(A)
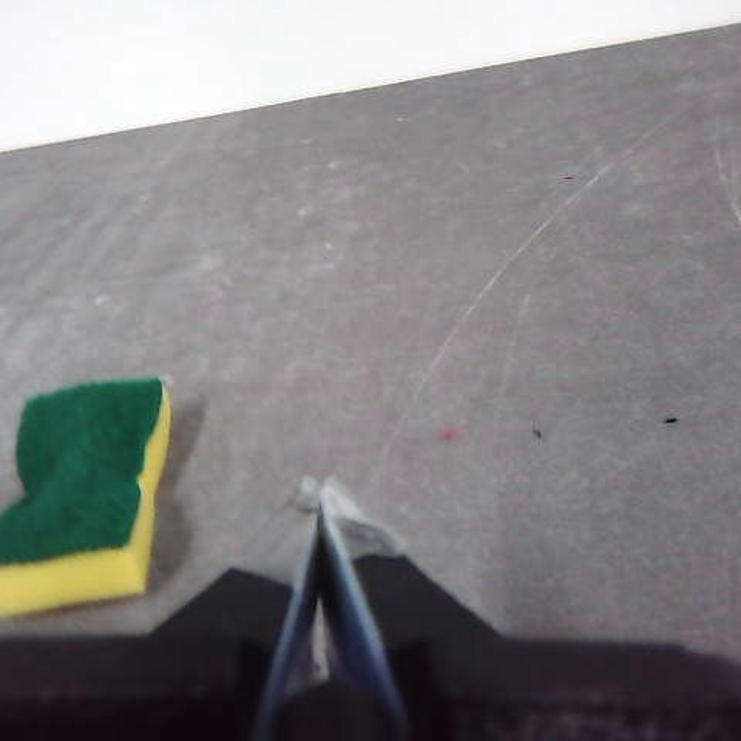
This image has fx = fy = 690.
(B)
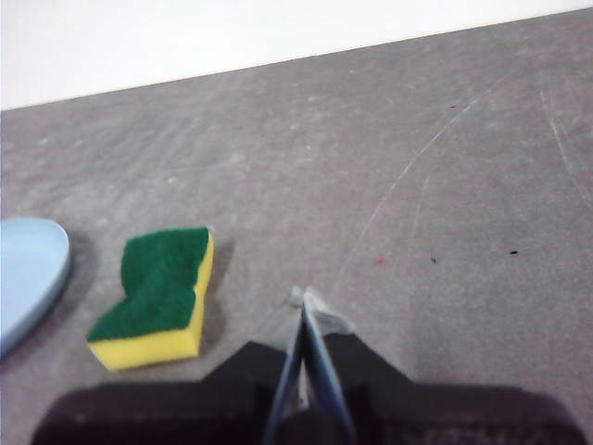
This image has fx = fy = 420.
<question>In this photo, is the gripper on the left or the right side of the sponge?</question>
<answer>right</answer>
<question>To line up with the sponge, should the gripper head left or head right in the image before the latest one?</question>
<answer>left</answer>
